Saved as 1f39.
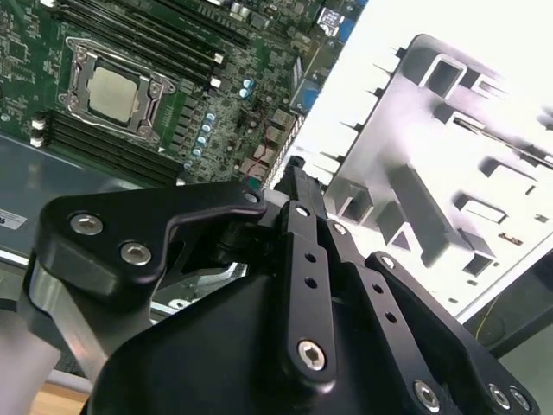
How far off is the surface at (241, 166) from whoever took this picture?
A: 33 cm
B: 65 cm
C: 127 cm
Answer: A
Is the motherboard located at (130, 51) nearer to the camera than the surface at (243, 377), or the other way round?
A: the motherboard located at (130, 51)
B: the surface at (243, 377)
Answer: B
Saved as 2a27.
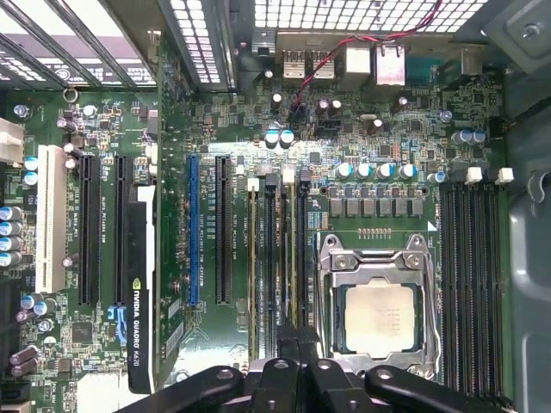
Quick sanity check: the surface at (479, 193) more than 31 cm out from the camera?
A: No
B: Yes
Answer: A
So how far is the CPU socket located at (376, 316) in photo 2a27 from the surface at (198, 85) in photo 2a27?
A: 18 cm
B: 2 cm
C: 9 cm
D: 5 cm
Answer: A
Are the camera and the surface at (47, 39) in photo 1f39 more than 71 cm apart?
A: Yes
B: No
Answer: B
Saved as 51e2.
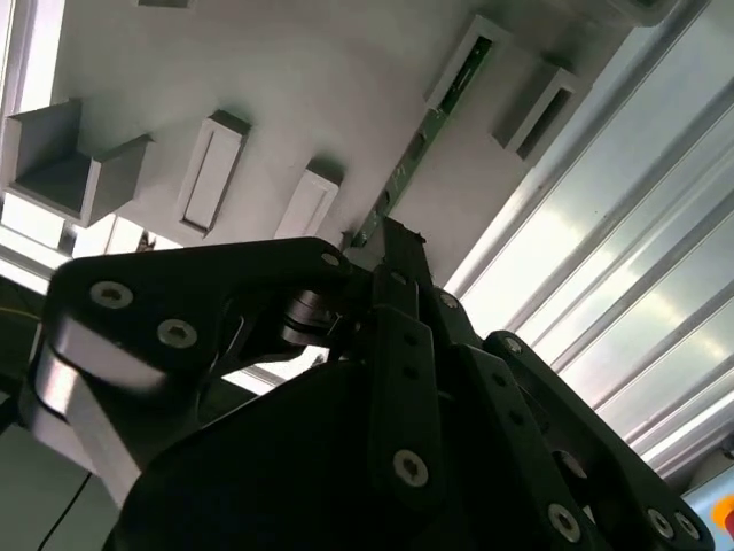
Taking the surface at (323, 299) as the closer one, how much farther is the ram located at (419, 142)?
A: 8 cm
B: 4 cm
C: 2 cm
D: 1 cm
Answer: A
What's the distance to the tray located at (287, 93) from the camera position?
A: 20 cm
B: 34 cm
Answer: A
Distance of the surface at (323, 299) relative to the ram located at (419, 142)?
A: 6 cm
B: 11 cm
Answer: B
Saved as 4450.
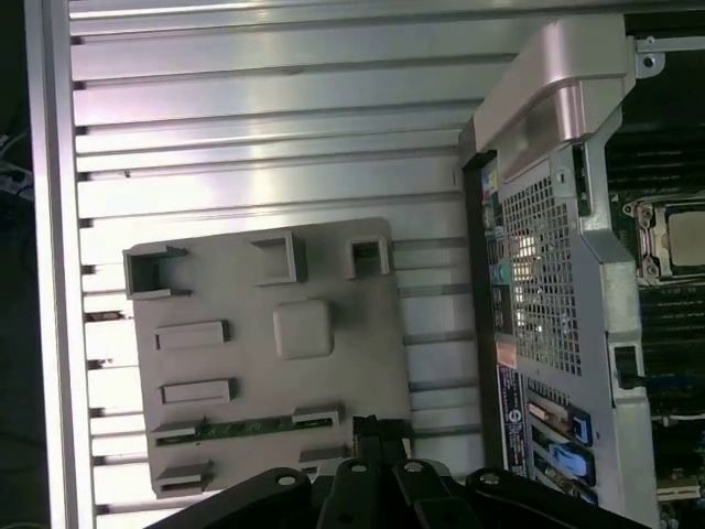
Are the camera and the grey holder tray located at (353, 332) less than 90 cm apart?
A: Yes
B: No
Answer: A
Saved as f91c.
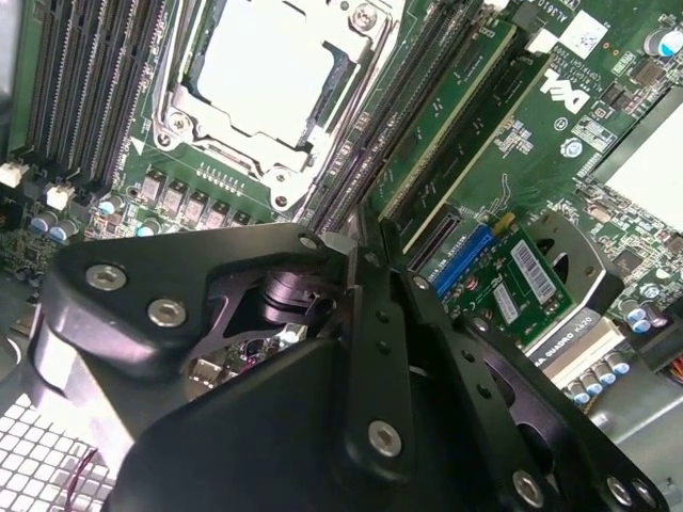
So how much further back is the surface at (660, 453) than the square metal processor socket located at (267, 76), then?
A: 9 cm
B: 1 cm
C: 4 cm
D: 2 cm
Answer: C
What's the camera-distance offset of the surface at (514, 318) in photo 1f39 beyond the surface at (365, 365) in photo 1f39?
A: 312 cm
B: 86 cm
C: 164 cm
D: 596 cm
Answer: C
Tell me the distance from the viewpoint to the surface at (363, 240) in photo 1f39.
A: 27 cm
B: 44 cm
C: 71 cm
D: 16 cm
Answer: B
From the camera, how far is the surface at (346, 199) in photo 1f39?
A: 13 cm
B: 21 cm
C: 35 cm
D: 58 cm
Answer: C
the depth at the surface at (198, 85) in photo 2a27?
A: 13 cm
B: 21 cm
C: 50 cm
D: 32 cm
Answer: B
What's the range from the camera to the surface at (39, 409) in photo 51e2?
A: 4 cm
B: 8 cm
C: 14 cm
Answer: B
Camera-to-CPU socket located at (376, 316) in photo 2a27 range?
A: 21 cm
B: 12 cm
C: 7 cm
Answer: A
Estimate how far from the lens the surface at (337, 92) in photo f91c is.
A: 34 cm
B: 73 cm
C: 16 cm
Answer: C
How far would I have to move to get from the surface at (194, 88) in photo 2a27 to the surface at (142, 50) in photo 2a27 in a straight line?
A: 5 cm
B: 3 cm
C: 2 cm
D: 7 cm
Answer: A
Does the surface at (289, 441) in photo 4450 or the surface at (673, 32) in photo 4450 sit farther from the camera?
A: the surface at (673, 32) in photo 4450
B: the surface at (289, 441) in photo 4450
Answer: B
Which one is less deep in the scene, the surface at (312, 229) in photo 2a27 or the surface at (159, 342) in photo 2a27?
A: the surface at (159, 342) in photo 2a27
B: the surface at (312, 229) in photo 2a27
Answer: A
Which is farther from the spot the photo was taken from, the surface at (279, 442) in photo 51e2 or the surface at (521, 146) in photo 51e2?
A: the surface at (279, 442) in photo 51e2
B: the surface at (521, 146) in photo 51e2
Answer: B
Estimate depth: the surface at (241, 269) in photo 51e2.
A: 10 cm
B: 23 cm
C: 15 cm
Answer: A
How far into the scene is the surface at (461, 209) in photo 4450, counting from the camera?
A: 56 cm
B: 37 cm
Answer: B
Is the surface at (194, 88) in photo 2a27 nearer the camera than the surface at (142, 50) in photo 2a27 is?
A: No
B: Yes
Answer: A
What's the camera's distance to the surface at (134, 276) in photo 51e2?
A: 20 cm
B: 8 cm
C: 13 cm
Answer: B
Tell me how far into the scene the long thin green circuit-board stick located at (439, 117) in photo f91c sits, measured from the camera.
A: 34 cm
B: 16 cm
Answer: B
